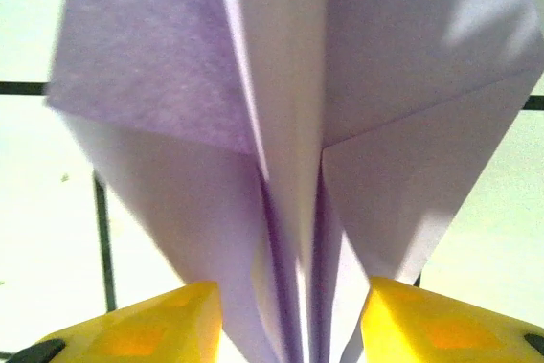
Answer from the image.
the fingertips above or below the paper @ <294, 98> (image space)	below
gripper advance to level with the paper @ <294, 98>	3 cm
